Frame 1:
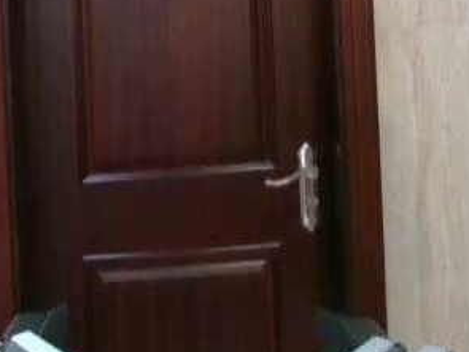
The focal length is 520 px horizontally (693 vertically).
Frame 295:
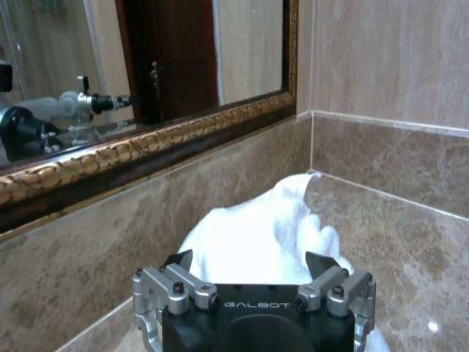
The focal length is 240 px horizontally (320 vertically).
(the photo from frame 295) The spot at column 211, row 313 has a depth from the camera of 12.5 centimeters.
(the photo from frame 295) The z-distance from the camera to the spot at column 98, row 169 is 30.1 centimeters.
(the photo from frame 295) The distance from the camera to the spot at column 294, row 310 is 12.2 centimeters.
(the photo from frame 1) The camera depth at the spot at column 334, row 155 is 114.0 centimeters.
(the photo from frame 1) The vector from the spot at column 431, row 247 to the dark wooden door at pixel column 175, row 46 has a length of 60.8 centimeters.
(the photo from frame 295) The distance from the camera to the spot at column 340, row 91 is 58.7 centimeters.
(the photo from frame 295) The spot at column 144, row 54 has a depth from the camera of 130.2 centimeters.
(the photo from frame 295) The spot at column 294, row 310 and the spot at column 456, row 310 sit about 30.7 centimeters from each other.
